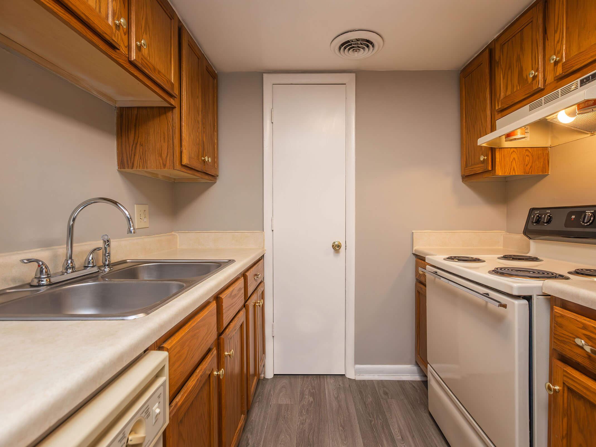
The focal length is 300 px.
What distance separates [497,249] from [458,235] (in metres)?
0.26

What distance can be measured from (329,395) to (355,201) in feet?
4.15

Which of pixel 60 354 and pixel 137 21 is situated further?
pixel 137 21

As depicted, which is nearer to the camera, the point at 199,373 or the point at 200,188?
the point at 199,373

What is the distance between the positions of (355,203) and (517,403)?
1.37 metres

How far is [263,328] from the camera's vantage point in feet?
6.67

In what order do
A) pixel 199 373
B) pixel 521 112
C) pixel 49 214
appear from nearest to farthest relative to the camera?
pixel 199 373 < pixel 49 214 < pixel 521 112

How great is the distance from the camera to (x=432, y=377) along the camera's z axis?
1.62m

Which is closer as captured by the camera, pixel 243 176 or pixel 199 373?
pixel 199 373

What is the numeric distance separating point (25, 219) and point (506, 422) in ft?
5.78

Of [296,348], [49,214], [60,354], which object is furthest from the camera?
[296,348]

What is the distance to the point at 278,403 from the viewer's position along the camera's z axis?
181 centimetres

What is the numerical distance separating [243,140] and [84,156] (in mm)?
1017

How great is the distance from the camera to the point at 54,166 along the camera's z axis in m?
1.14

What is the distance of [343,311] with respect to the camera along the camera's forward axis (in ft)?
6.88

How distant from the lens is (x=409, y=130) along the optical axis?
2098 mm

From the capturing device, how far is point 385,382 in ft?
6.73

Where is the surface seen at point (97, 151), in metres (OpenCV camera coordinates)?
(-0.90, -0.32, 1.38)

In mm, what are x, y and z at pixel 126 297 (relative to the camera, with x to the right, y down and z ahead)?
(-600, 262, 1072)

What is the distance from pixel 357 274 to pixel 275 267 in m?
0.58

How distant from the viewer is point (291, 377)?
2.09 m

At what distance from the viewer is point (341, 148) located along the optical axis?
208cm

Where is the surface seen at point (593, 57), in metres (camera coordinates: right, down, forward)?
(1.12, -0.63, 1.12)
